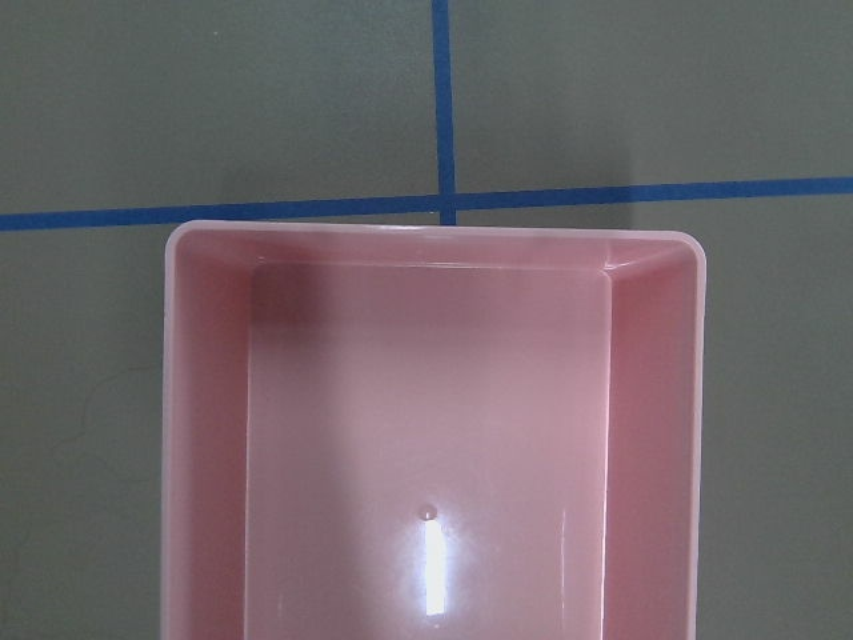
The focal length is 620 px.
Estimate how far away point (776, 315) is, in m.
0.387
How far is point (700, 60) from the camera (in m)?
0.383
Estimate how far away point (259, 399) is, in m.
0.381
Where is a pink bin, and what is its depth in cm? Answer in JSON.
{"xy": [433, 426], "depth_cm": 38.3}
